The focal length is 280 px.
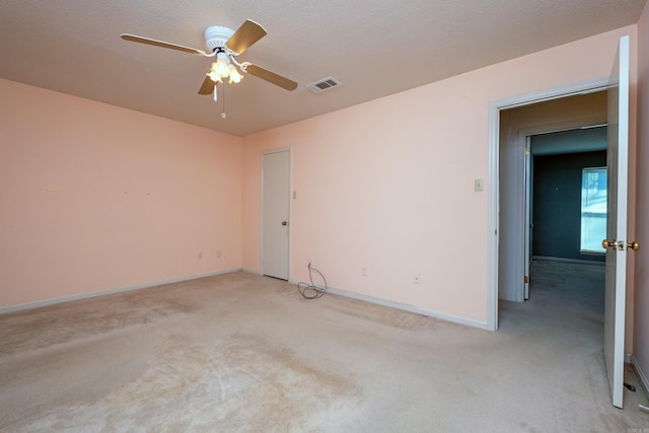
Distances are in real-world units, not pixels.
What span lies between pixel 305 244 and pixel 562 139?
4785 mm

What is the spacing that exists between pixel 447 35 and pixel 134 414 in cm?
322

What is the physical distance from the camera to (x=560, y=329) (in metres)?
2.65

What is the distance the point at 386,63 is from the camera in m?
2.54

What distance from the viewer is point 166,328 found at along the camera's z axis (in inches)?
106

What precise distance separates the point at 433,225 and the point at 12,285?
15.1 ft

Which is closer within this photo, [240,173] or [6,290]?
[6,290]

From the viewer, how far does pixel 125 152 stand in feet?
12.6

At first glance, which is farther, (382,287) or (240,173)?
(240,173)

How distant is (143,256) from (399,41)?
4.17 m

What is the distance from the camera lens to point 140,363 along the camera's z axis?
82.2 inches

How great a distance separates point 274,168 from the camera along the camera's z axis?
15.4ft

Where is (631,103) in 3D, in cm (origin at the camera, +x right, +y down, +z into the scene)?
(222, -81, 204)

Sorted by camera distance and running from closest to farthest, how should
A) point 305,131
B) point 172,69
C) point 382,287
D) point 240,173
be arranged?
point 172,69 → point 382,287 → point 305,131 → point 240,173

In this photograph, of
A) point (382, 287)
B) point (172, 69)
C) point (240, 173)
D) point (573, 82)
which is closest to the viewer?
point (573, 82)

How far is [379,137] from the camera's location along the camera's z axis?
338cm

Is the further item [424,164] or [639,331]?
[424,164]

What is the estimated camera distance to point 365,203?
11.6ft

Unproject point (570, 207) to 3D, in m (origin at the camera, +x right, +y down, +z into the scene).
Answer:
(5.55, -0.21, 6.36)

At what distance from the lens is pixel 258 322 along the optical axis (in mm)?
2842

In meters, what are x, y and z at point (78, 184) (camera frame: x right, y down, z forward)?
(-3.05, -0.40, 3.50)

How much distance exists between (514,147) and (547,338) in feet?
7.25

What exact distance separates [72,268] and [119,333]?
1.56 metres
